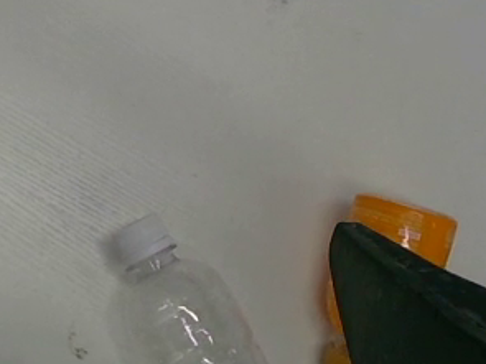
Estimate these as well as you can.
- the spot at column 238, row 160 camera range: 424 millimetres.
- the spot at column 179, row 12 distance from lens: 423 millimetres.
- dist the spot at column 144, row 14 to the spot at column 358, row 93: 160 millimetres.
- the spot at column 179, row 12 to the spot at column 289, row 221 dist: 156 millimetres.
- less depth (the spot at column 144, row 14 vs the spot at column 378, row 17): The spot at column 144, row 14.
